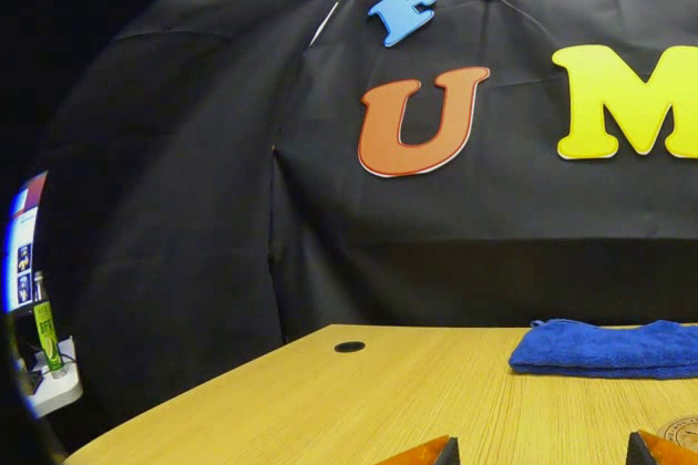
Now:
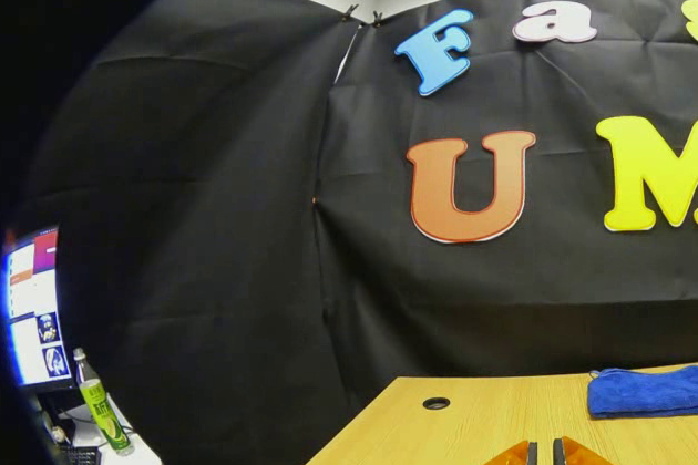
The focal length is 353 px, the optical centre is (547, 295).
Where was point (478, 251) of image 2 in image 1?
[419, 185]
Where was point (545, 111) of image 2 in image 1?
[503, 48]
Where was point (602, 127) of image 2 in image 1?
[558, 56]
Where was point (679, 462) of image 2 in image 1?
[604, 439]
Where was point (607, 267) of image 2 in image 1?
[561, 199]
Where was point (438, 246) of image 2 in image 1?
[379, 181]
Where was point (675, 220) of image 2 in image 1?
[642, 148]
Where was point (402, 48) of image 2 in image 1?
[375, 8]
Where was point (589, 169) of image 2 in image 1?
[544, 98]
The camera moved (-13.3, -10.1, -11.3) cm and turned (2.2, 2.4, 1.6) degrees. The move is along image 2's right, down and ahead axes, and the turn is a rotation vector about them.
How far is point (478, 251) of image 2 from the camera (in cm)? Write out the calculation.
Same point in image 1: (419, 185)
Lens distortion: too large to triangulate
Estimated depth ≈ 71.9 cm
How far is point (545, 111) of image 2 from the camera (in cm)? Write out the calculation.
Same point in image 1: (503, 48)
Lens distortion: too large to triangulate
Estimated depth ≈ 71.7 cm
